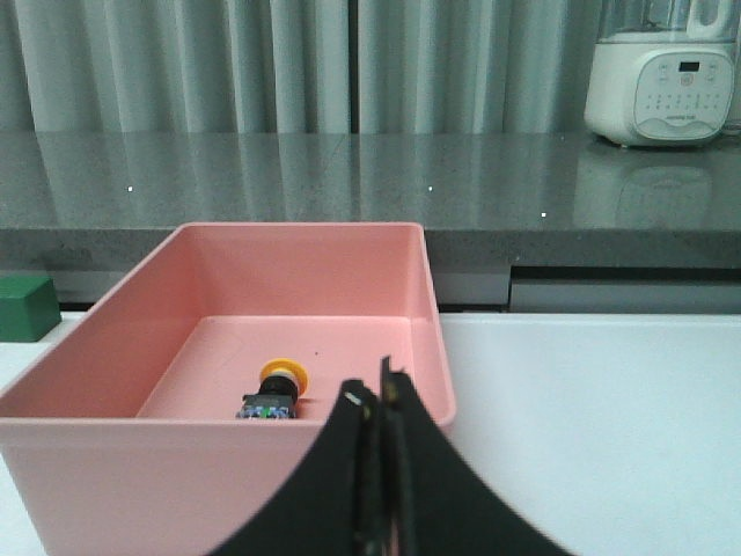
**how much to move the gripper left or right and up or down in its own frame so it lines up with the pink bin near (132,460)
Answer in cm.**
Move 12.2 centimeters to the left and 12.3 centimeters down.

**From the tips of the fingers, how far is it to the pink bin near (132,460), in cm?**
My estimate: 22.2 centimeters.

